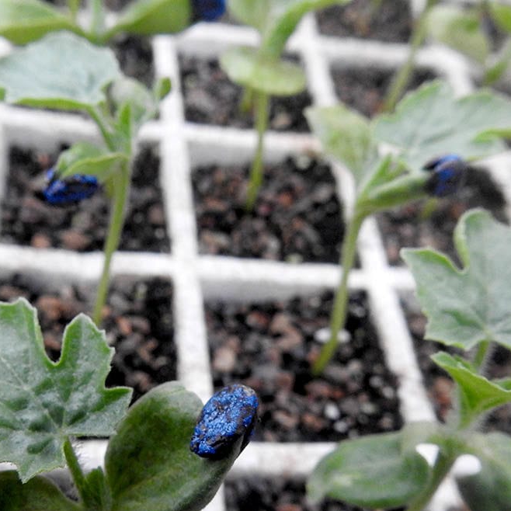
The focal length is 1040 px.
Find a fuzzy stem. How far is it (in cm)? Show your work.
Position in the image: (340, 292)
Edge pixels: (320, 373), (359, 211)
Apparent size = √((359 - 320)² + (373 - 211)²) = 167 px
Actual size ≈ 3.0 cm
Distance from the camera = focal length · actual size / apparent size = 1040 · 3.0 / 167 = 18.7 cm
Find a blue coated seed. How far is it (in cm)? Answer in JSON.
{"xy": [225, 422], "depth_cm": 11.8}
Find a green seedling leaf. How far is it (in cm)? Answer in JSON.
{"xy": [26, 387], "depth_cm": 12.3}
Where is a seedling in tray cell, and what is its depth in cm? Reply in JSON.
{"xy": [41, 441], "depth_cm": 12.0}
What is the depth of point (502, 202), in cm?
24.1
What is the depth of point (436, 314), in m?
0.14
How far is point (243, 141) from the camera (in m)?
0.23
